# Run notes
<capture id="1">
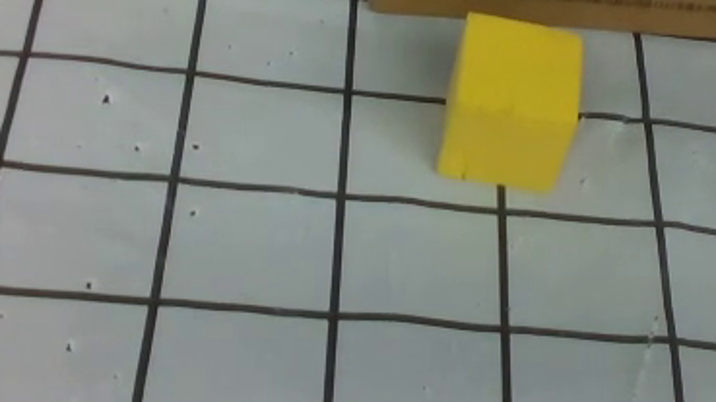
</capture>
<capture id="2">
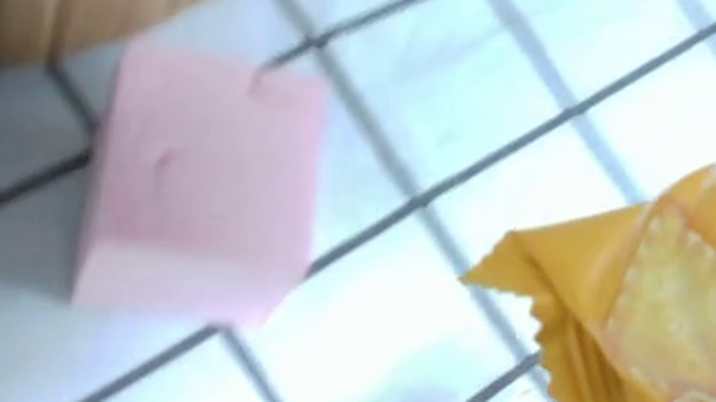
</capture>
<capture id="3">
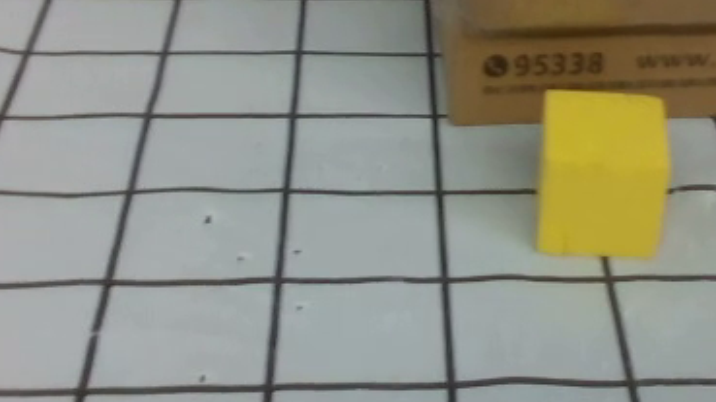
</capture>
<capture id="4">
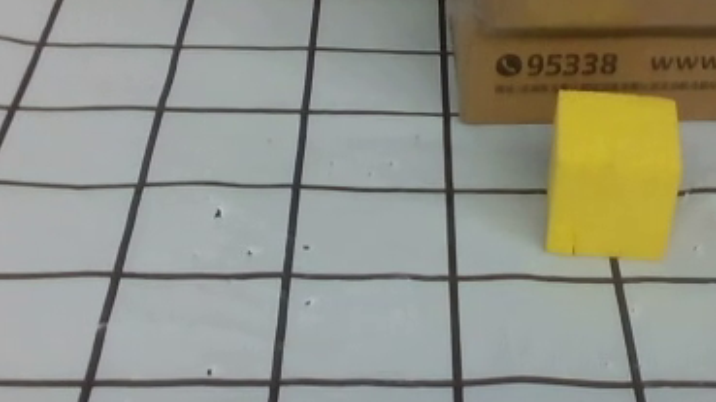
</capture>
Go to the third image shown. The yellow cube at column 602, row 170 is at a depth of 336 millimetres.
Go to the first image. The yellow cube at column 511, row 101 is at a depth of 335 millimetres.
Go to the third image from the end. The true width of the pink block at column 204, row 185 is 37 millimetres.
